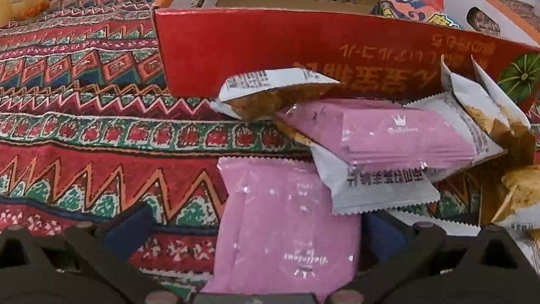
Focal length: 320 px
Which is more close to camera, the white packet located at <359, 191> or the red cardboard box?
white packet
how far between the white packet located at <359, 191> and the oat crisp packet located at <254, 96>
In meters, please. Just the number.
0.065
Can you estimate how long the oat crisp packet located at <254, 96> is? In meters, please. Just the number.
0.051
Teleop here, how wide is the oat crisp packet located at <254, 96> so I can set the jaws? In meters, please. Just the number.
0.020
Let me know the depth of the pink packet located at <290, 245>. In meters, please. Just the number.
0.117
